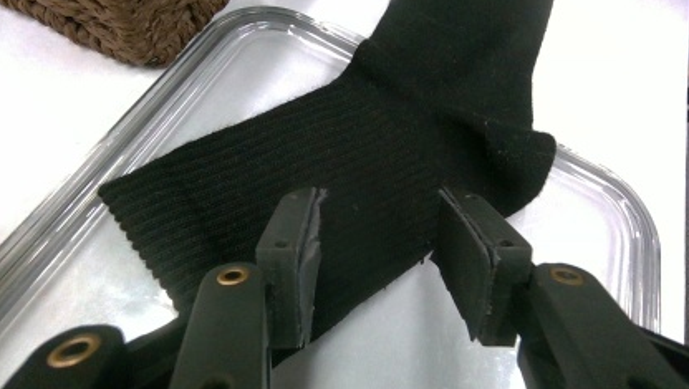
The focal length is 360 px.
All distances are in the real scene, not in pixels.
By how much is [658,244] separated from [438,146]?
0.107 m

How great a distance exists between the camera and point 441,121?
0.436 feet

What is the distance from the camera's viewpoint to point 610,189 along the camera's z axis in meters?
0.155

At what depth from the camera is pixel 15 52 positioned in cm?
12.8

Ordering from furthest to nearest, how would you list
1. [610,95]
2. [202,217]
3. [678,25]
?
1. [678,25]
2. [610,95]
3. [202,217]

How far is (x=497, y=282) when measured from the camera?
0.224 ft

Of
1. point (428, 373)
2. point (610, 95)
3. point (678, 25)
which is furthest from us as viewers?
point (678, 25)

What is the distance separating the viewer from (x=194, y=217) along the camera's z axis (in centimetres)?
9.2

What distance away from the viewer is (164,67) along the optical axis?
0.135 meters

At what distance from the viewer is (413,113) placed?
135 mm

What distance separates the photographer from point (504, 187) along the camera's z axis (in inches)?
4.93

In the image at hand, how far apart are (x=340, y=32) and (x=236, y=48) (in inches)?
1.81

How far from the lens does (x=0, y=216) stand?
0.351 ft

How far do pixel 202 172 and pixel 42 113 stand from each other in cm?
7.1

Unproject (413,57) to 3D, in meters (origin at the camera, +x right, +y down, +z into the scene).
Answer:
(0.029, -0.058, 0.151)

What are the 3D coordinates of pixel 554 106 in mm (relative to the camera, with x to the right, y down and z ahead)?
(100, -42, 170)

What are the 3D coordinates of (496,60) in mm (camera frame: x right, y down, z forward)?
(71, -63, 167)

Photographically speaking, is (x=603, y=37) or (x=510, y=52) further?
(x=603, y=37)

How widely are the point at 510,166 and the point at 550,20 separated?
129mm

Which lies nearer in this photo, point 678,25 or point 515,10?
point 515,10

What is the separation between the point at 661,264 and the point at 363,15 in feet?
0.554

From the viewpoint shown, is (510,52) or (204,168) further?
(510,52)
